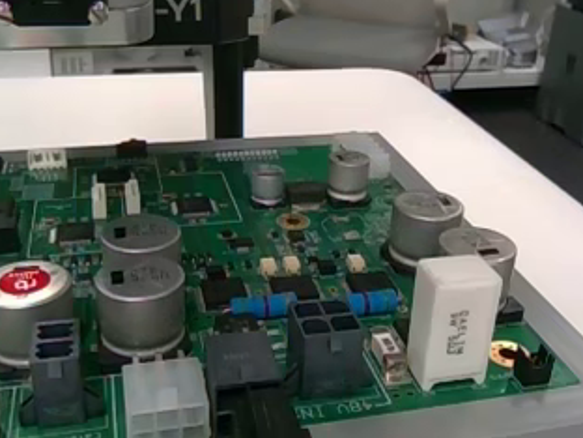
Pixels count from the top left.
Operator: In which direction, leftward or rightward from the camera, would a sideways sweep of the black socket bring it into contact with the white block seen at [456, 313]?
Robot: rightward
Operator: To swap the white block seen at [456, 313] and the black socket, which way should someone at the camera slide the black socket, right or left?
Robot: right
